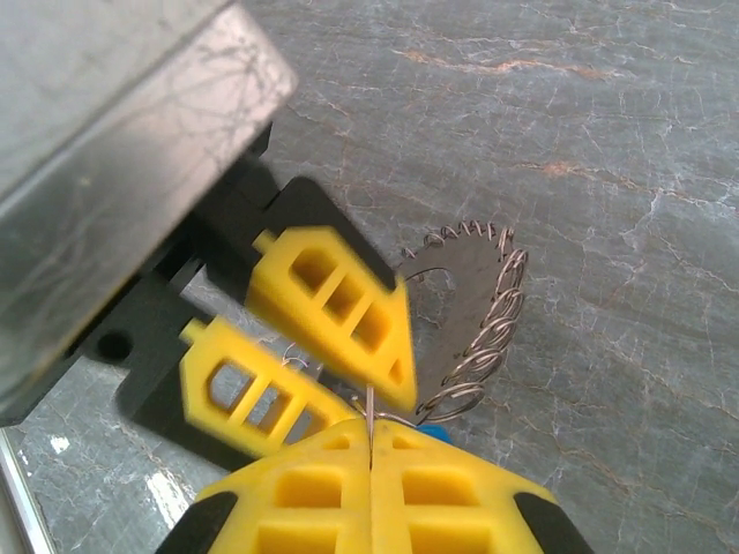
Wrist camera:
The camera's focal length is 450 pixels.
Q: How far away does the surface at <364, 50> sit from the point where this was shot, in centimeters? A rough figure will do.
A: Roughly 40 centimeters.
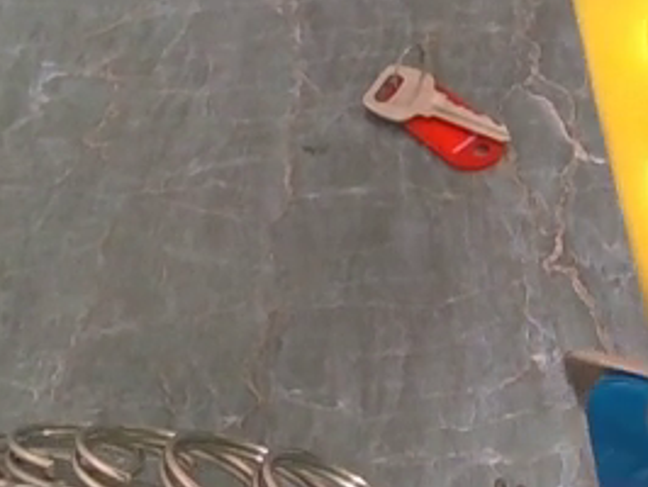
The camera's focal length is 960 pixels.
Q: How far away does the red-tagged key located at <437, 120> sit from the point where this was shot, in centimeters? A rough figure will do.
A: Roughly 33 centimeters.
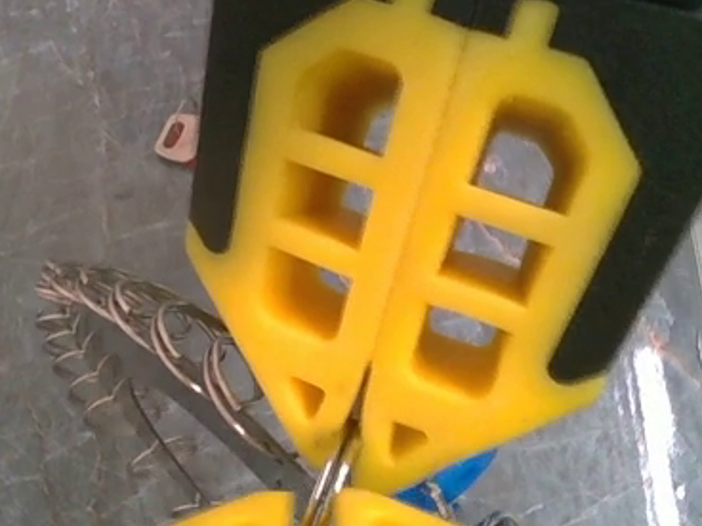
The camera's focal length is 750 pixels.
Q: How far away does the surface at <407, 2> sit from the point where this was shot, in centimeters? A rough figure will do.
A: Roughly 7 centimeters.
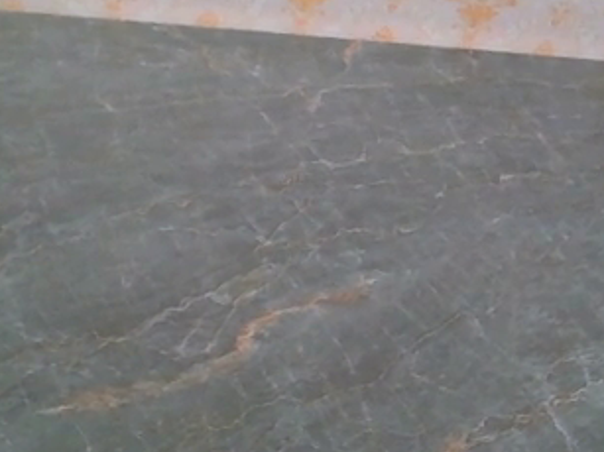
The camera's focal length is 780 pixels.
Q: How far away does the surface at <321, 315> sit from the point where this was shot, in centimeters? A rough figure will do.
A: Roughly 41 centimeters.
